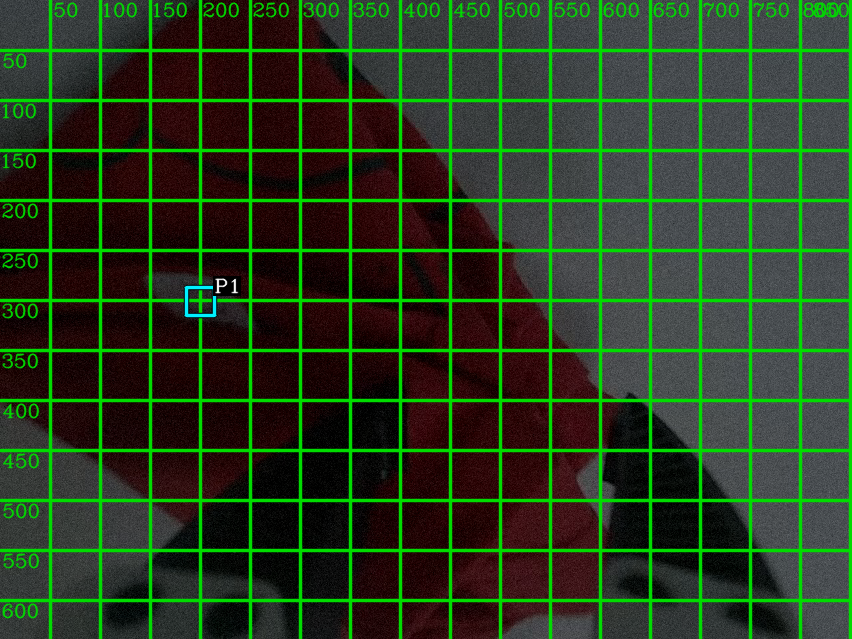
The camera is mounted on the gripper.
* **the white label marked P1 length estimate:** 2.1 cm
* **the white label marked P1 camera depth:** 13.2 cm
